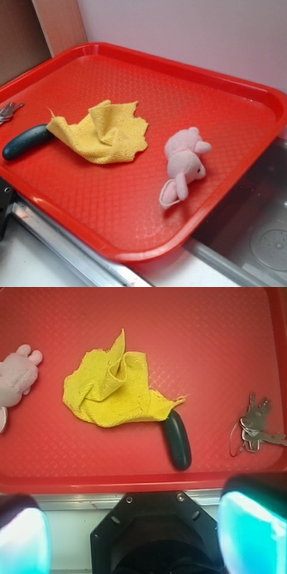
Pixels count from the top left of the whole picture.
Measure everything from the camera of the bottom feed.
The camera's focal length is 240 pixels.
Query: Need to know how long the dark handle at (177, 440) is before moving on.
Result: The object referred to as the dark handle at (177, 440) is roughly 7.2 centimetres long.
Query: Would the dark handle at (177, 440) go between two walls 5.7 centimetres apart? (yes/no)
Result: Yes.
